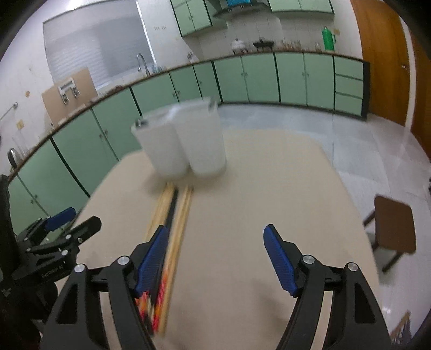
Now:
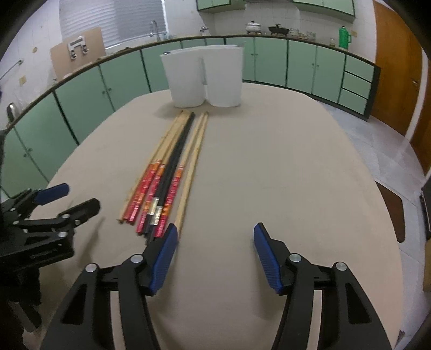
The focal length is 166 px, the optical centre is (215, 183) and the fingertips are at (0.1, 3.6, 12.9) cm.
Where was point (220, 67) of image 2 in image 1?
[195, 137]
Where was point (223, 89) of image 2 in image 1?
[203, 158]
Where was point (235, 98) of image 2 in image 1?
[218, 162]
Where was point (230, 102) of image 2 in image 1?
[214, 167]
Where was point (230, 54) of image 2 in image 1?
[202, 121]
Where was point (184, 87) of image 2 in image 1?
[164, 160]
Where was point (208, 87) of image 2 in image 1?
[188, 155]
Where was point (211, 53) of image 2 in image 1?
[183, 125]
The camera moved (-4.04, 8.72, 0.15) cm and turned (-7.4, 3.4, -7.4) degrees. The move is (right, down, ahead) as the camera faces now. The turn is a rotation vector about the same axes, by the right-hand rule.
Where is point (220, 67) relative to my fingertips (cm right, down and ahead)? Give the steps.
Match in image 1: (195, 137)
Lens distortion: too large to triangulate
Estimated depth ≈ 22.1 cm
Right of the camera ≈ 0.8 cm
Down from the camera ≈ -18.8 cm
Offset = (right, down, depth) − fingertips = (0.8, -18.8, 22.1) − (0.1, 3.6, 12.9) = (0.7, -22.4, 9.2) cm
Between the fingers? no
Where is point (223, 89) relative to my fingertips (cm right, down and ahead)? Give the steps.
Match in image 1: (203, 158)
Lens distortion: too large to triangulate
Estimated depth ≈ 25.7 cm
Right of the camera ≈ 1.3 cm
Down from the camera ≈ -16.4 cm
Offset = (right, down, depth) − fingertips = (1.3, -16.4, 25.7) − (0.1, 3.6, 12.9) = (1.2, -20.0, 12.8) cm
Between the fingers? no
